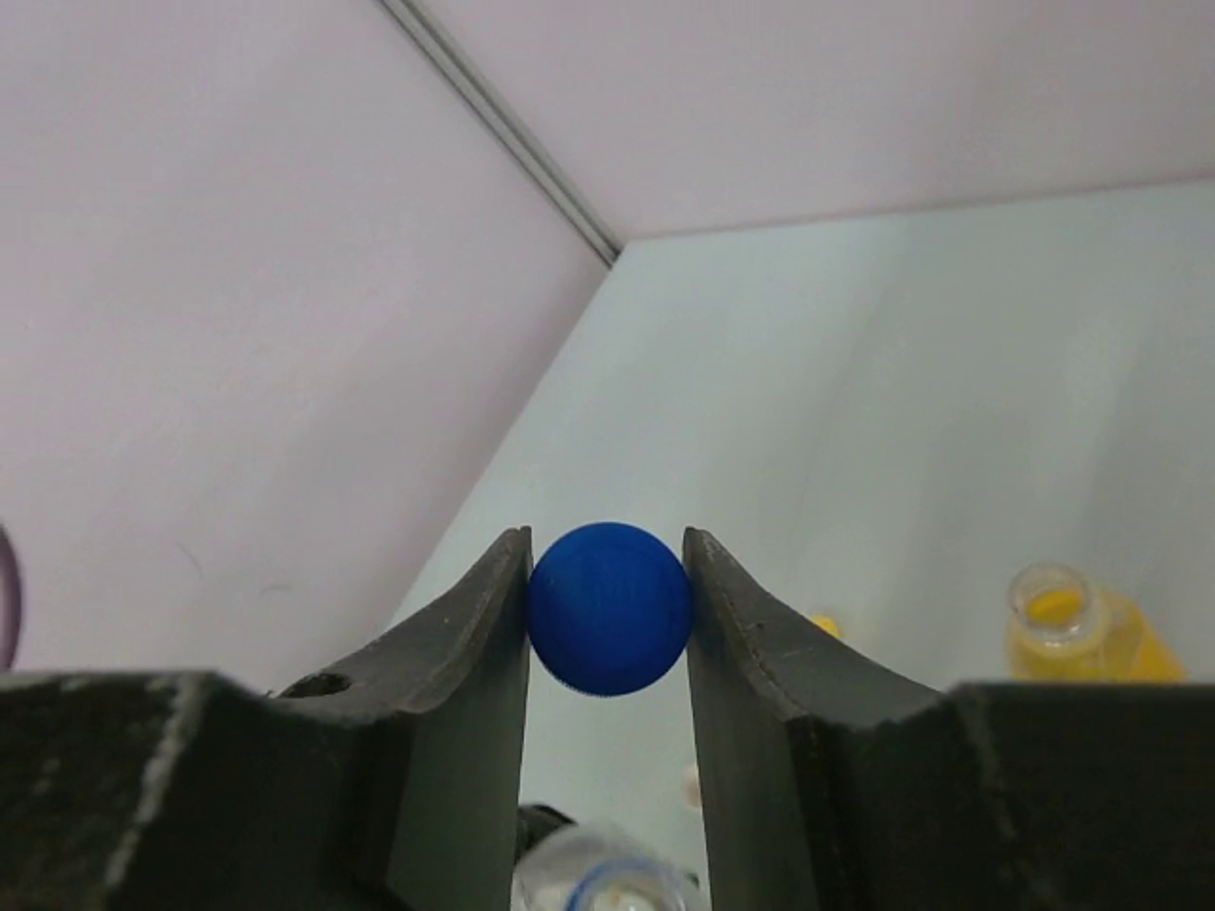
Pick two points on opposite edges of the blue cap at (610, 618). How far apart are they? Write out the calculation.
Real span ≈ 2.9 cm
Edge pixels: (610, 524), (610, 695)
Span in the image = 695 - 524 = 171 px
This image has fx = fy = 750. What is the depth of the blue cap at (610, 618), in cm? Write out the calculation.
Depth = focal length × real span / span in the image = 750 × 2.9 / 171 = 12.7 cm
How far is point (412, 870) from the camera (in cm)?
6.8
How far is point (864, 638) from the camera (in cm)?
50.8
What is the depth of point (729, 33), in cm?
65.1
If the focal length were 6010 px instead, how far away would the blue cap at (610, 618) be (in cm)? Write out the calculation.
Depth = focal length × real span / span in the image = 6010 × 2.9 / 171 = 101.9 cm
